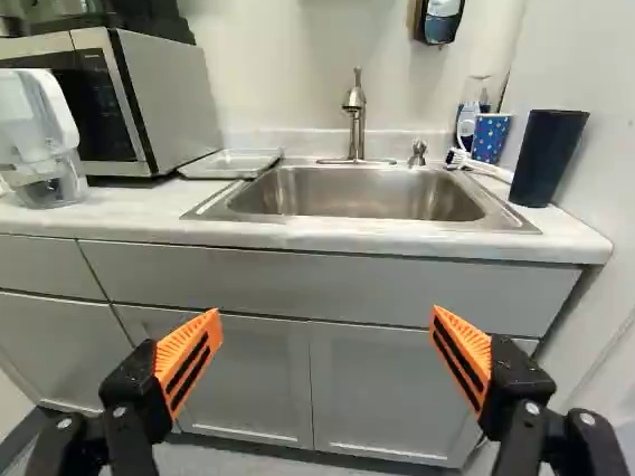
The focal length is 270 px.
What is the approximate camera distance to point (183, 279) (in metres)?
0.530

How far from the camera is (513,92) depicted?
0.720 meters

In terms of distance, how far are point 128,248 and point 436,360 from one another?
2.184ft

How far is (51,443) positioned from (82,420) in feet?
0.046

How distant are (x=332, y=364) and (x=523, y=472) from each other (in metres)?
0.579

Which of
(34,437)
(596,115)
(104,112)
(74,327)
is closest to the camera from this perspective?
(596,115)

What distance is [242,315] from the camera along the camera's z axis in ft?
1.831

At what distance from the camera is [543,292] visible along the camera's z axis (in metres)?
0.434

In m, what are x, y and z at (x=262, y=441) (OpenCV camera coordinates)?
(-0.175, 0.644, 0.802)

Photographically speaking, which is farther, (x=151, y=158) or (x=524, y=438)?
(x=151, y=158)

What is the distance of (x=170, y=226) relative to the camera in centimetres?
48.5

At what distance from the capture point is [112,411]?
9.8 cm

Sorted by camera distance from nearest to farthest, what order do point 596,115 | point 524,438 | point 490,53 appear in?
point 524,438 < point 596,115 < point 490,53

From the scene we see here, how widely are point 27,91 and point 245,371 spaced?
27.91 inches

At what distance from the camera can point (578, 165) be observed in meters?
0.470

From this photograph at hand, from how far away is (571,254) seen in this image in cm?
39.4

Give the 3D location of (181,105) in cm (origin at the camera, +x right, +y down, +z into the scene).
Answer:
(-36.7, -35.7, 74.9)

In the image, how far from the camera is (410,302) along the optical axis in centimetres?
48.5

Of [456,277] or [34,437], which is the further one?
[34,437]

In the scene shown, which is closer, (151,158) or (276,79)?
(151,158)

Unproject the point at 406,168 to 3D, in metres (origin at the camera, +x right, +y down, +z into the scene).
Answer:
(0.272, -0.212, 0.824)

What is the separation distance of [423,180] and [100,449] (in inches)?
33.95

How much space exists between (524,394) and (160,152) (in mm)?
790
